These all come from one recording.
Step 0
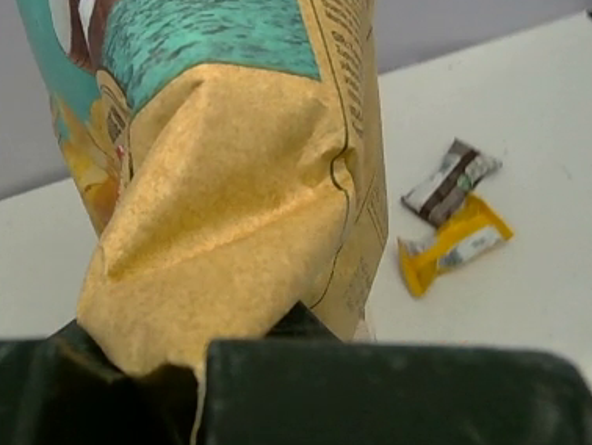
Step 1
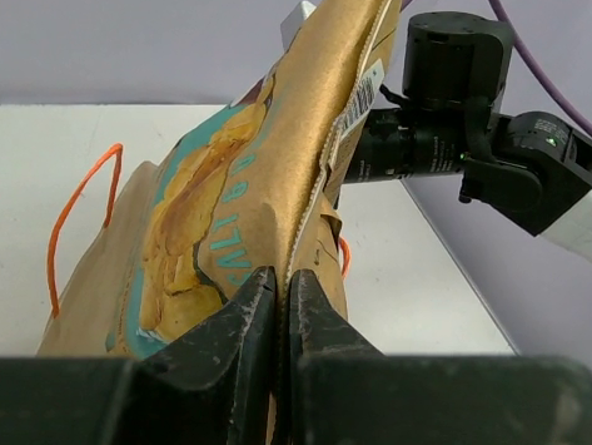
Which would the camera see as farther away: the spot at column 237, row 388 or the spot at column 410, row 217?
the spot at column 410, row 217
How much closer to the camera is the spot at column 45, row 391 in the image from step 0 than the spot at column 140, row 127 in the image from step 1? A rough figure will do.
746 mm
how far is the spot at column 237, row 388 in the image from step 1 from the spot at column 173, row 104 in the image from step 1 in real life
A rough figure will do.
829 mm
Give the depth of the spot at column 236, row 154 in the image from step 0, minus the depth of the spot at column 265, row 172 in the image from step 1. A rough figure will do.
-54 mm
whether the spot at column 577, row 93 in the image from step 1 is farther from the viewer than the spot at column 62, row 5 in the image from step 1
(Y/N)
Y
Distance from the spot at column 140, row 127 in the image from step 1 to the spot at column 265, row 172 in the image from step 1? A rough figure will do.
689 mm
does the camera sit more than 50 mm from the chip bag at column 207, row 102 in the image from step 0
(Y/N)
Y
